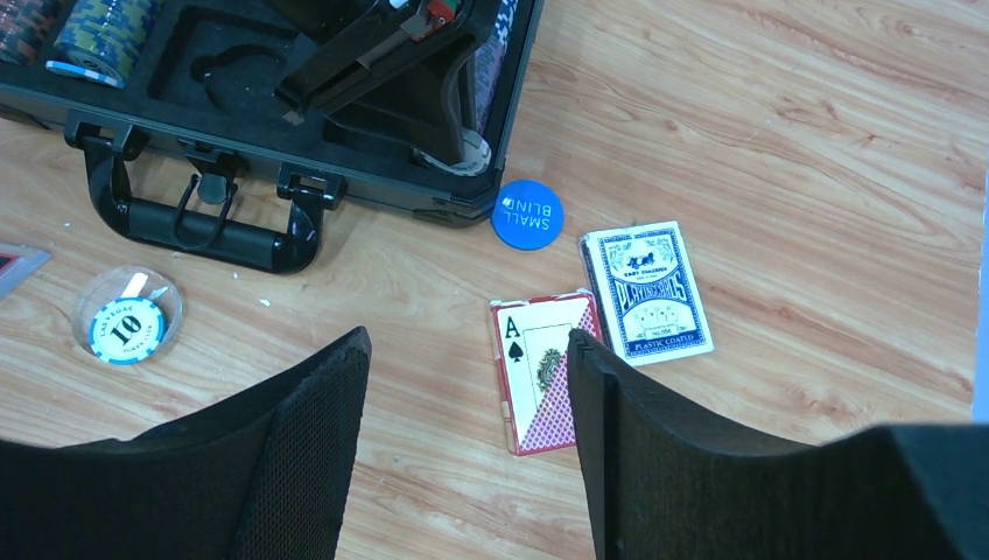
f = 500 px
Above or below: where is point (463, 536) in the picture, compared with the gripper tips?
Point (463, 536) appears below the gripper tips in the picture.
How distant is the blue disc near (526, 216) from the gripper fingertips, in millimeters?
205 millimeters, roughly.
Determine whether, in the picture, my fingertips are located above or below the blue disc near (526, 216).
In the picture, the fingertips are below the blue disc near (526, 216).
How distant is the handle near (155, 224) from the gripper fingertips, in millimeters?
249 millimeters, roughly.
